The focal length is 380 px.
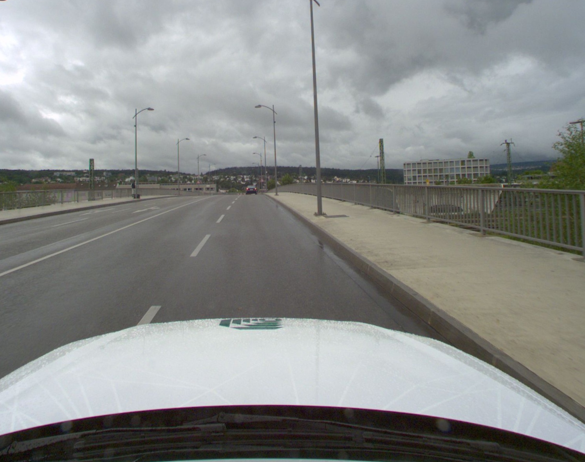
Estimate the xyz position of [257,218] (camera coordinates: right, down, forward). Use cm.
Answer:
(-130, -45, 1353)

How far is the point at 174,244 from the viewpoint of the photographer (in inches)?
290

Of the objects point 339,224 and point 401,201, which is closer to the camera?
point 339,224

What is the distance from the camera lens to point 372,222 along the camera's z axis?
31.7 ft

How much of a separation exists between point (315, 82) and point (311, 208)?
495 cm

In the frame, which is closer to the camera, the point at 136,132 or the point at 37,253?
the point at 37,253

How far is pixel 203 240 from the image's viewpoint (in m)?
7.98

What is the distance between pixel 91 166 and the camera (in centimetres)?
4596

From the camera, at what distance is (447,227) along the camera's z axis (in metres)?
8.24

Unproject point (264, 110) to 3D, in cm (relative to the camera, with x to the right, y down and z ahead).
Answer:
(-274, -1143, 3532)

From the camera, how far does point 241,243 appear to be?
753 centimetres

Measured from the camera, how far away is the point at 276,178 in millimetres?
35944

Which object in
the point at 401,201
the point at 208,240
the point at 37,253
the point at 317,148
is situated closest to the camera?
the point at 37,253

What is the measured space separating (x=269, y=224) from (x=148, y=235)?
367 centimetres

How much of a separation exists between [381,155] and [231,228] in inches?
1692

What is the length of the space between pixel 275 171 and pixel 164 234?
27.6 metres

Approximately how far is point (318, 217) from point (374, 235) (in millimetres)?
4038

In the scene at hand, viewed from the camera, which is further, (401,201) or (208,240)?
(401,201)

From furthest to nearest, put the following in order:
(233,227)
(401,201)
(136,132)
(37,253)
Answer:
1. (136,132)
2. (401,201)
3. (233,227)
4. (37,253)

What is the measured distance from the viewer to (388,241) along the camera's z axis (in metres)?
6.74

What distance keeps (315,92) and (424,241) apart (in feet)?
29.1

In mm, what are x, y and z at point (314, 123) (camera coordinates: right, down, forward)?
(764, -3854, 13703)

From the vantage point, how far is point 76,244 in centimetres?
736
